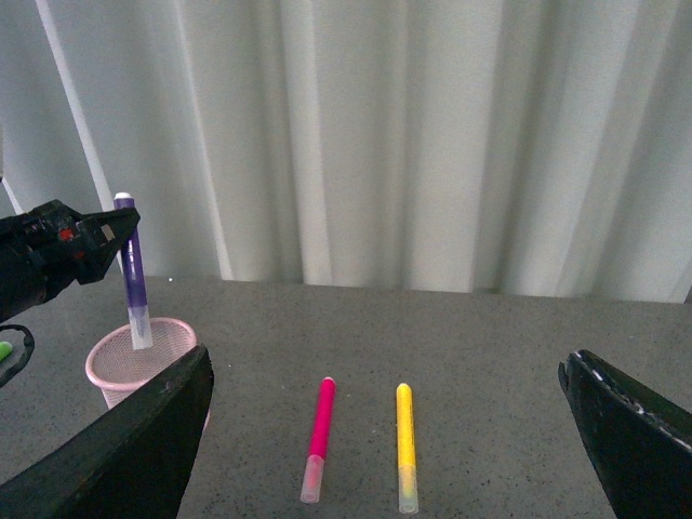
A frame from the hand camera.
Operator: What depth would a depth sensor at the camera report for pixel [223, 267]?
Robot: 67.4cm
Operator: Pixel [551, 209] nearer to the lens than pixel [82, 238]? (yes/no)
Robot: no
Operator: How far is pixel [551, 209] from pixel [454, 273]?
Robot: 15.7cm
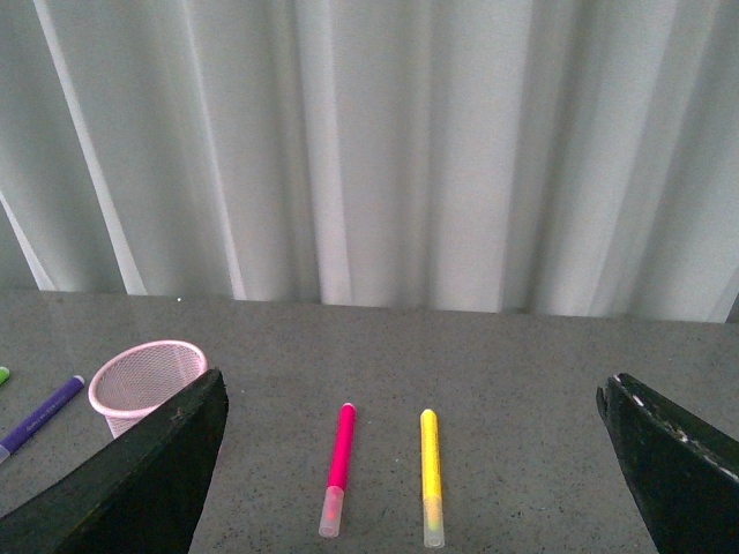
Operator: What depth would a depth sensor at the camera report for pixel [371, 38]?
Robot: 49.1cm
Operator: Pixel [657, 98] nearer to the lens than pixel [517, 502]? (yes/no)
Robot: no
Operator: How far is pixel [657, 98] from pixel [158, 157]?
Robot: 60.1cm
